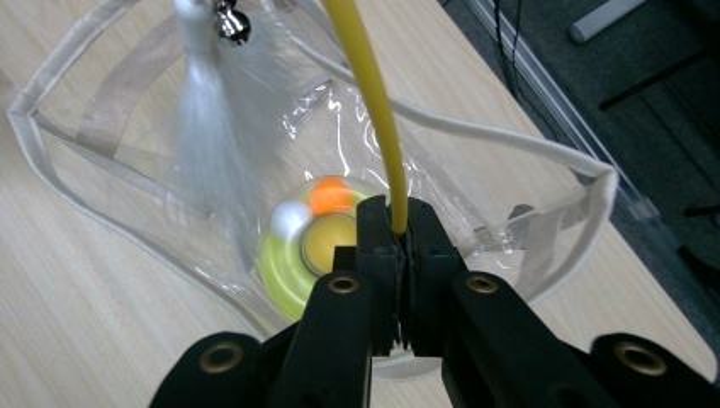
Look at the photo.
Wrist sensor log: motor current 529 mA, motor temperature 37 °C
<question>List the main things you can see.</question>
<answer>Clear bag, green round item, orange and white balls, white fluffy tuft, silver bell, yellow rod or cord, black gripper, table</answer>
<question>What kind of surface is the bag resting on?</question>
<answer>A light wood-look table</answer>
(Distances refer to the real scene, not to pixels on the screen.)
<question>Distance, pixel <102, 162> to pixel <649, 39>? Roughly is fine.</question>
<answer>~159 cm</answer>
<question>Next, the distance between the white feather @ <209, 145> and pixel <187, 226>. Roughly is fine.</question>
<answer>Just about 8 cm.</answer>
<question>Distance of pixel <649, 39> from camera < 56 cm? Return a boolean.</question>
<answer>false</answer>
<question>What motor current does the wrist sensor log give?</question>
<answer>529 mA</answer>
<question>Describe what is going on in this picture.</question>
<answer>A black gripper is holding a yellow rod or cord above a clear plastic bag with pale edging. Inside the bag is a round green item with an orange ball and a white ball, and a fluffy white tuft with a silver bell hangs nearby. The bag sits on a light wood-look table, with a dark floor visible beyond it.</answer>
